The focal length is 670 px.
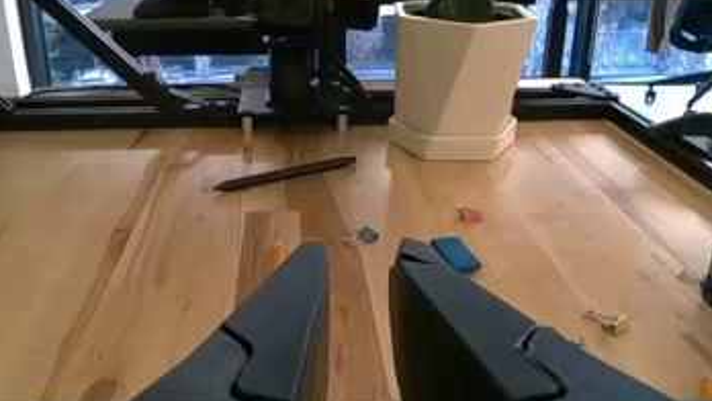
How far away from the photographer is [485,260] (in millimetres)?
500

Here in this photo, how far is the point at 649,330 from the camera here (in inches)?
16.82

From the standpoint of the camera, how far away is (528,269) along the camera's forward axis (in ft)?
1.606

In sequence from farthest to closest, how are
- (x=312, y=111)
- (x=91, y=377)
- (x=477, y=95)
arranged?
(x=312, y=111), (x=477, y=95), (x=91, y=377)

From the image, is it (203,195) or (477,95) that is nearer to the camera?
(203,195)

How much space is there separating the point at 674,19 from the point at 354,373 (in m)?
3.574

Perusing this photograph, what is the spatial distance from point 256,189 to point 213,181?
0.047 meters

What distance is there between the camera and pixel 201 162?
652 mm

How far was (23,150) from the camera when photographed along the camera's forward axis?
670mm

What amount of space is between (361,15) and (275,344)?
550 mm

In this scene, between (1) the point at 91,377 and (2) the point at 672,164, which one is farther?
(2) the point at 672,164

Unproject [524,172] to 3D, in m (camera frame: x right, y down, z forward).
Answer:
(0.161, -0.028, 0.655)

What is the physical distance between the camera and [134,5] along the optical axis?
115.2 cm

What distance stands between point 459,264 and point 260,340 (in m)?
0.427

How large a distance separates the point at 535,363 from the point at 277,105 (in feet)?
2.335

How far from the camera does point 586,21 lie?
3.384 m

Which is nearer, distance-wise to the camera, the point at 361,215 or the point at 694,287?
the point at 694,287

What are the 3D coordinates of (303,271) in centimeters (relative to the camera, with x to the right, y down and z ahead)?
(-0.7, 1.0, 9.3)

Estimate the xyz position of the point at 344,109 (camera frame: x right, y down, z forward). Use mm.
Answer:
(-14, -105, 760)

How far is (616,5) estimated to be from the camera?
343.8 centimetres

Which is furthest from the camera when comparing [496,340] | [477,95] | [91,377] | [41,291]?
[477,95]

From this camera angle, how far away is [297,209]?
0.564 metres

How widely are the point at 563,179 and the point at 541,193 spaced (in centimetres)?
4.5
